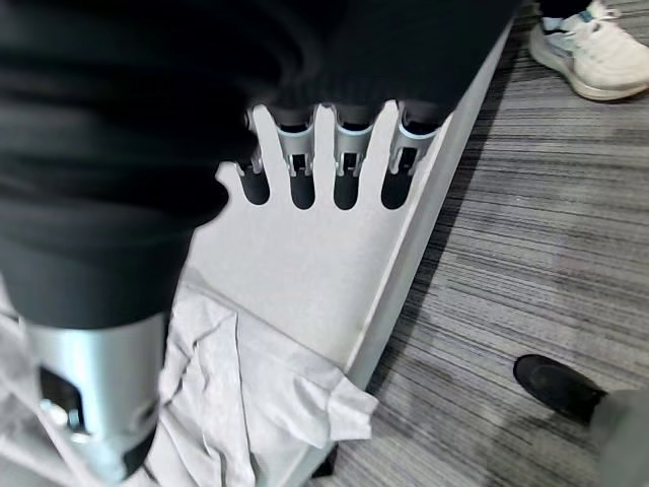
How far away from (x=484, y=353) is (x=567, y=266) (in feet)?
0.627

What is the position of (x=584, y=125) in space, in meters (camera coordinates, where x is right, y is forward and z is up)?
(0.472, 0.549, 0.231)

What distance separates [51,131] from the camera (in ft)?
0.141

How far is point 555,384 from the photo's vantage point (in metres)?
0.465

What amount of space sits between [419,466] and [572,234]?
0.460 meters

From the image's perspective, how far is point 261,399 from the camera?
0.329 m

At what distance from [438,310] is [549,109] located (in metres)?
0.422

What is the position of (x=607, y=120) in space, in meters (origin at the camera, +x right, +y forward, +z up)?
(0.499, 0.532, 0.233)

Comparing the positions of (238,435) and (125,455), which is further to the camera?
(238,435)

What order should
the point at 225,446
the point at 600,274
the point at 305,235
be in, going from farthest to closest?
the point at 600,274 > the point at 305,235 > the point at 225,446

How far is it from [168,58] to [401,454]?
26.16 inches

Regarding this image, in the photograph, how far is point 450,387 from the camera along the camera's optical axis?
55.5cm

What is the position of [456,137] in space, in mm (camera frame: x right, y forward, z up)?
(200, 437, 166)

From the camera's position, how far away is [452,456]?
528mm

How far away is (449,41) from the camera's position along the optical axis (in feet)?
0.212

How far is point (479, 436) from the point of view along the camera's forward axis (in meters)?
0.516

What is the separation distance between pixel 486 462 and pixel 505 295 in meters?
0.265

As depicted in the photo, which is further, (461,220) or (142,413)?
(461,220)

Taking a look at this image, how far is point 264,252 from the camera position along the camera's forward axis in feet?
1.363

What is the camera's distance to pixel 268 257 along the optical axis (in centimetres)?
40.8

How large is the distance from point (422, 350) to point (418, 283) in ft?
0.416

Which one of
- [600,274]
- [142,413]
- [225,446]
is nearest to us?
[142,413]

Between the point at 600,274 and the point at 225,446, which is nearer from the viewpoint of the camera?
the point at 225,446
